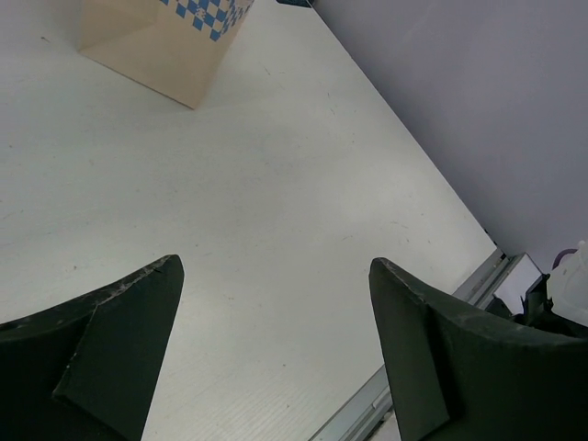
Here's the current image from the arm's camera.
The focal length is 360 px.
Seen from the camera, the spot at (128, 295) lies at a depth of 0.102 metres.
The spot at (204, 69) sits 0.432 metres from the camera.
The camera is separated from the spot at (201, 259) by 0.384 metres.
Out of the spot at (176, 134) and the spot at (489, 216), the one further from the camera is the spot at (489, 216).
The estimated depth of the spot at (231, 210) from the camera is 0.435 metres.
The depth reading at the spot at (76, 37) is 0.446 metres.
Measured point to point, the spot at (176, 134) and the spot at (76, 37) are 0.175 metres apart.
